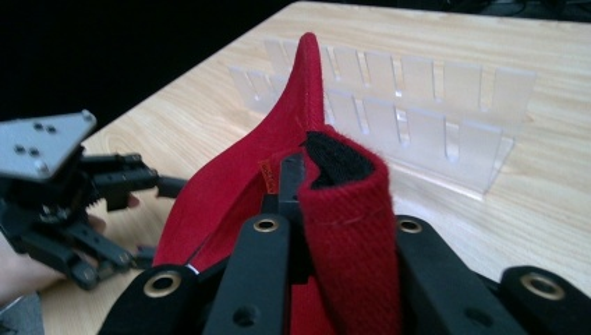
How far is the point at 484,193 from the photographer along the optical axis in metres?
0.232

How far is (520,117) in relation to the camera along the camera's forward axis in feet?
0.791

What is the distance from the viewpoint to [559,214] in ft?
0.680

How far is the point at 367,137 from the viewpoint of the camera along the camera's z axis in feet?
0.914

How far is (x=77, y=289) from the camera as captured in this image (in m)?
0.281

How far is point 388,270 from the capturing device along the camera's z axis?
63 millimetres

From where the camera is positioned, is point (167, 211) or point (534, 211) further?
point (167, 211)

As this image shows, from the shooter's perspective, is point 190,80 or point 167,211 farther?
point 190,80

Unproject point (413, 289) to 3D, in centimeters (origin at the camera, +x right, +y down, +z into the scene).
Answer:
(2.5, 2.5, 6.1)

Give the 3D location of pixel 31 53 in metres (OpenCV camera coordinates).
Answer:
(-0.512, -0.224, 0.585)

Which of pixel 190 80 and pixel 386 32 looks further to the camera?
pixel 190 80

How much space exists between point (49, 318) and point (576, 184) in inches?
17.55

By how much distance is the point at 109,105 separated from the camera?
685 mm

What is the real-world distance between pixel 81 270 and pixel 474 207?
0.293m

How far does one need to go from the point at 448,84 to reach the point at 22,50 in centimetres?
74.6

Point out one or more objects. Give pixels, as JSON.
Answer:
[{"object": "clear plastic slotted rack", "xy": [425, 105]}, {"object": "red fabric", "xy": [279, 147]}]

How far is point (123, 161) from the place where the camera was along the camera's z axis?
0.275 meters

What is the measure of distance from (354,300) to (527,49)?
397 millimetres
